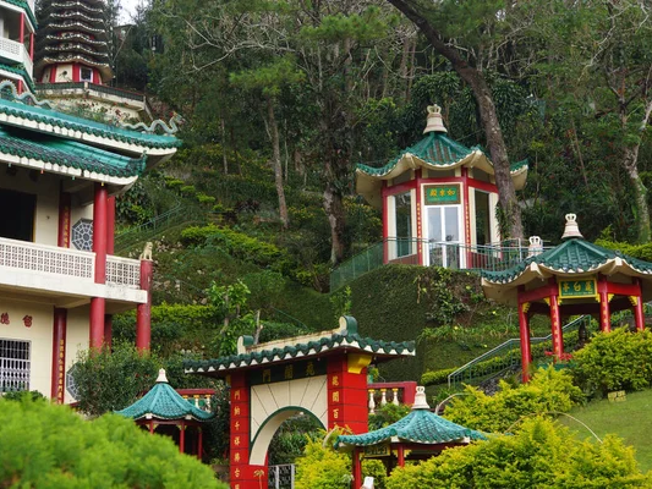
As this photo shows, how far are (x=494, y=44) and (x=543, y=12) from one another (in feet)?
20.9

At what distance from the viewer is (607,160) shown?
38.4m

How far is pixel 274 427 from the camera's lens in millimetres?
18811

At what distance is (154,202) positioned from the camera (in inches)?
1637

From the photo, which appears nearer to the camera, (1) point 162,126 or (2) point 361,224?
(1) point 162,126

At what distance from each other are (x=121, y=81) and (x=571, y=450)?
54.5 m

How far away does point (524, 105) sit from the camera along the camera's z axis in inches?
1537

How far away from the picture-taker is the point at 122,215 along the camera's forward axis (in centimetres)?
4133

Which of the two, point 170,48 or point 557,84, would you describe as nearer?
point 557,84

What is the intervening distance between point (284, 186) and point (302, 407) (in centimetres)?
2859

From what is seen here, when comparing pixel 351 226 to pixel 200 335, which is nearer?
pixel 200 335

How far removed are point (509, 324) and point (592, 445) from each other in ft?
52.6

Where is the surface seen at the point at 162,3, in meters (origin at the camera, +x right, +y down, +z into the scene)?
(-7.04, -10.38, 48.30)

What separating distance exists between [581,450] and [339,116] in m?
26.3

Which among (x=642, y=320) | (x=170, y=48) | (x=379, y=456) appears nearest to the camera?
(x=379, y=456)

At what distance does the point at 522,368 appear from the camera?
23475 millimetres

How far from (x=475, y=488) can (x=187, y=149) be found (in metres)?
37.5

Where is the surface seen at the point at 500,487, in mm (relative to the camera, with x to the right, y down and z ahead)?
(2107, 2925, 13550)

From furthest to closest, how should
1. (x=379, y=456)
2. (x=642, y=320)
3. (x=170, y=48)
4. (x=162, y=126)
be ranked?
(x=170, y=48)
(x=162, y=126)
(x=642, y=320)
(x=379, y=456)

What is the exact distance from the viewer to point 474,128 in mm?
39102

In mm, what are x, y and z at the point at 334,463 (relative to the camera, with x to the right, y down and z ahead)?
(121, 3100, 15875)

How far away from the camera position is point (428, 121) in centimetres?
3385

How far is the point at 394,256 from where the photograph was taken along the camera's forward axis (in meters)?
32.8
